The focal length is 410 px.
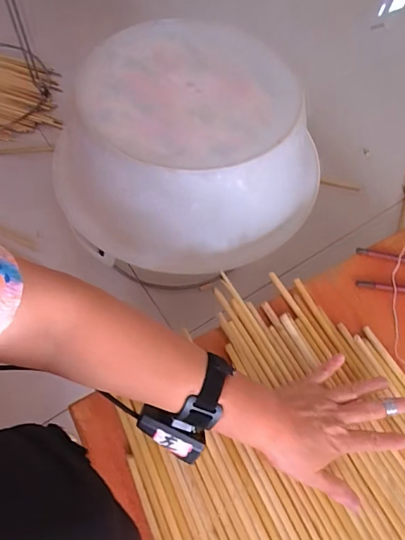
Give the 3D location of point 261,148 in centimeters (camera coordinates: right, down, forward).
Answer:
(8.1, -16.8, 55.8)

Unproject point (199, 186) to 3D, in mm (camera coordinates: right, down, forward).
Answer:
(-5, -113, 550)

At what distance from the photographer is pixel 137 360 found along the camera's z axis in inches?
13.45

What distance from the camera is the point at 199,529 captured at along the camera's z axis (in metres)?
0.414

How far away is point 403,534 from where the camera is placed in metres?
0.422

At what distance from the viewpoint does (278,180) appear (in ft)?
2.010

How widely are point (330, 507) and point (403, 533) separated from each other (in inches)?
2.91

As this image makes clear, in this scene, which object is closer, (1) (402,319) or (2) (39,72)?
(1) (402,319)

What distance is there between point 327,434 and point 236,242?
313 millimetres

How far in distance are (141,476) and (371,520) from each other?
237mm

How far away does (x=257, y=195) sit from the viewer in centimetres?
60.1

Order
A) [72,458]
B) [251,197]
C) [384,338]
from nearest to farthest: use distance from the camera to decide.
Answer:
[72,458], [384,338], [251,197]

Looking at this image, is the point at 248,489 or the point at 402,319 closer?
the point at 248,489

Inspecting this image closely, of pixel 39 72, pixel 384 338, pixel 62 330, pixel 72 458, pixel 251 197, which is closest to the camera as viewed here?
pixel 72 458

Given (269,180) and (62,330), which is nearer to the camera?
(62,330)

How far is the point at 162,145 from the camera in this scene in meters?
0.576

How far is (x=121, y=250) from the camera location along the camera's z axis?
644 mm

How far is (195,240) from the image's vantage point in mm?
623

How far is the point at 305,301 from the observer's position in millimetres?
540

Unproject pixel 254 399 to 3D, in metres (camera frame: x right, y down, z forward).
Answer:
(0.048, 0.121, 0.391)

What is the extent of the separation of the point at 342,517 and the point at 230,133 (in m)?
0.488

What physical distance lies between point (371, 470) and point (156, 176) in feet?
1.386

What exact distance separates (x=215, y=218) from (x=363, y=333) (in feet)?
0.831
